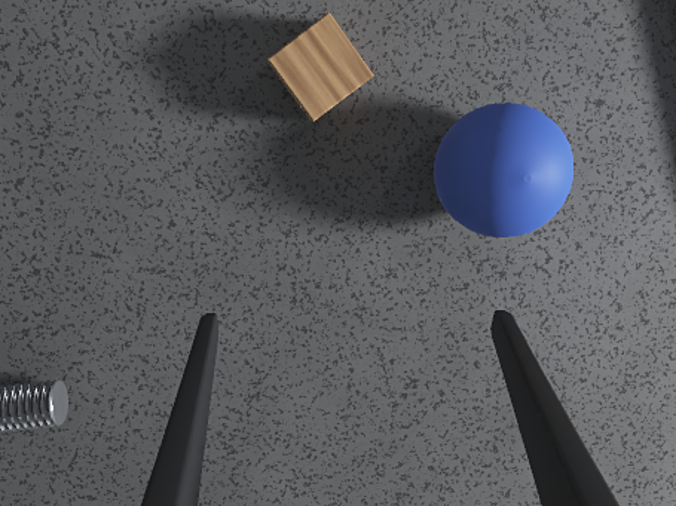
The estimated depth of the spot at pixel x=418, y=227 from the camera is 22.5 cm.
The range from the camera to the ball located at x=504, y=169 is 18.1 cm.
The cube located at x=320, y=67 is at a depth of 18.7 cm.
